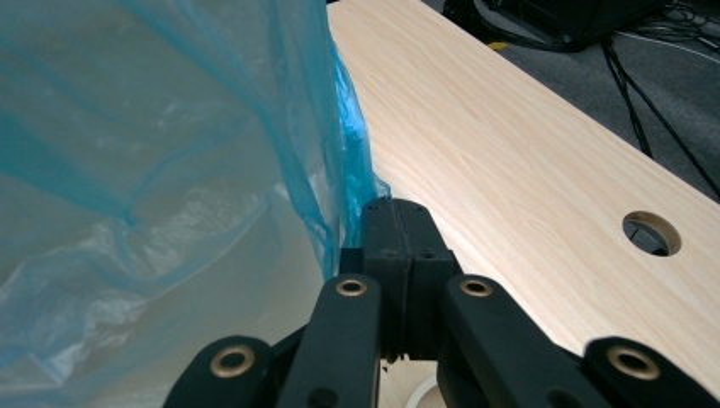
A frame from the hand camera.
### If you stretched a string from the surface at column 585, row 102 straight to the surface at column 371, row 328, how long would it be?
1617mm

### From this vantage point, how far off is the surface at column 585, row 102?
1380mm

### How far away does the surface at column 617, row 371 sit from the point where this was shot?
54mm

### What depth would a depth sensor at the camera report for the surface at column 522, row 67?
1515mm

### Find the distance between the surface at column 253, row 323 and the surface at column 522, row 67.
1575mm

